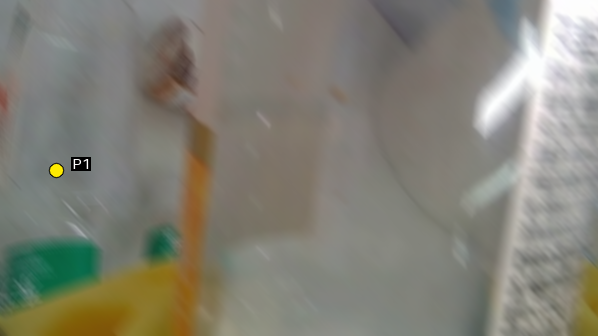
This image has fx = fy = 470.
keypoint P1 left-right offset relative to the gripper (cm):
14 to the left
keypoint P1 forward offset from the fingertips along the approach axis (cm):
11
